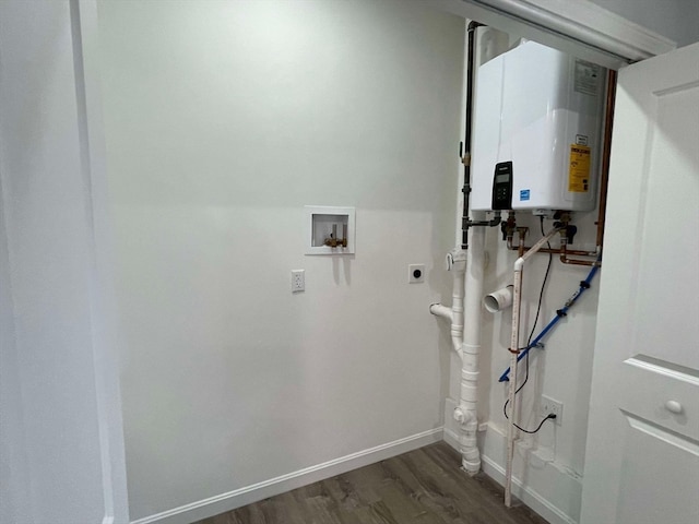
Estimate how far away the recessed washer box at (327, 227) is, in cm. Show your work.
Edges: (307, 228), (355, 228)
Real span ≈ 26.6 cm
Span in the image = 355 − 307 = 48 px
Focal length ≈ 340 px
Distance from the camera = focal length × real span / span in the image = 340 × 26.6 / 48 = 188.4 cm
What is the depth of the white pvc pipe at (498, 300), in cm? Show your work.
Edges: (484, 306), (513, 292)
Real span ≈ 17.2 cm
Span in the image = √((513 − 484)² + (306 − 292)²) = 32 px
Distance from the camera = focal length × real span / span in the image = 340 × 17.2 / 32 = 182.8 cm
